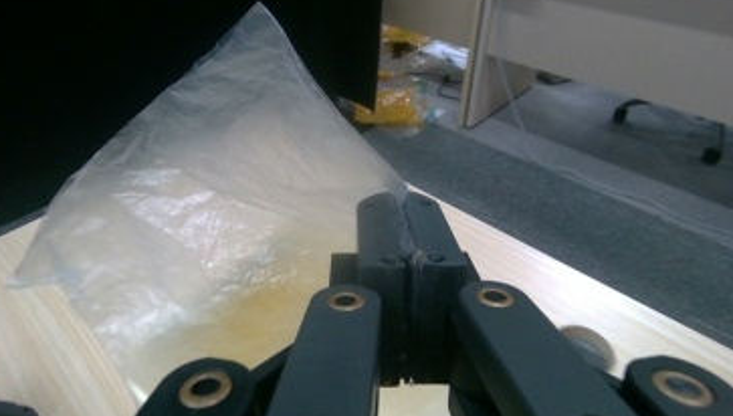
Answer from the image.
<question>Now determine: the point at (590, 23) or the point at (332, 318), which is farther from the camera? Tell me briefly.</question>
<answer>It would be the point at (590, 23).</answer>
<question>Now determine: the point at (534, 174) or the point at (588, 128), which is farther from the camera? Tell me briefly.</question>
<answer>It would be the point at (588, 128).</answer>
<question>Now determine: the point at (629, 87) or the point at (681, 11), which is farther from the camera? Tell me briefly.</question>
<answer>It would be the point at (629, 87).</answer>
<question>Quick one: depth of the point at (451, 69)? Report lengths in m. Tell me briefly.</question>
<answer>The depth is 2.26 metres.</answer>
